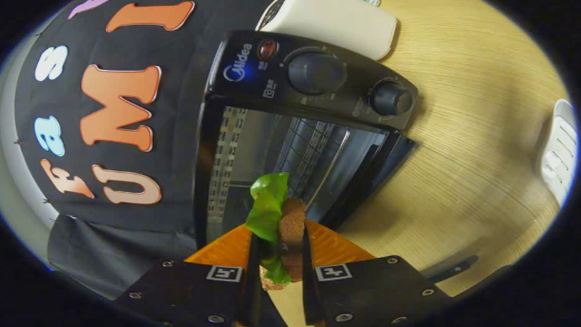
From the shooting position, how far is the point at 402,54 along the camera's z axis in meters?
0.186

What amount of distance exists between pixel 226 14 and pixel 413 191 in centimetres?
58.9

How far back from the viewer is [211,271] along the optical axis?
0.235ft

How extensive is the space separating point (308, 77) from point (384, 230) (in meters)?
0.186

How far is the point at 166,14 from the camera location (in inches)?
12.31

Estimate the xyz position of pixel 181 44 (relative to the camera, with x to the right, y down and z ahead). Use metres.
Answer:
(-0.277, -0.349, 0.387)

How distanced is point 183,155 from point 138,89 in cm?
27.3

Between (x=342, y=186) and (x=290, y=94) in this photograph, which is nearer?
(x=290, y=94)

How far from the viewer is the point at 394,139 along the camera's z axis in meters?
0.183

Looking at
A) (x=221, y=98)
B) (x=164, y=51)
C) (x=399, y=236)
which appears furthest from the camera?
(x=164, y=51)

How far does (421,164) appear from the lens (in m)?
0.167

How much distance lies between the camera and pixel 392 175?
0.658ft

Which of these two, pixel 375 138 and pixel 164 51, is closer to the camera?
pixel 375 138

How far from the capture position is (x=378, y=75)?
0.459 ft

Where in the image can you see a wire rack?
(312,150)

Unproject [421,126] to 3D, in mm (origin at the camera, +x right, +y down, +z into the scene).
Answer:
(130, -39, 170)

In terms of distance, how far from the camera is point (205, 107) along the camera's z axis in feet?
0.411

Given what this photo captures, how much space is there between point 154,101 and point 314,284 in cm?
58.7

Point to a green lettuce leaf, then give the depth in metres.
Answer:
(268, 209), 0.132 metres
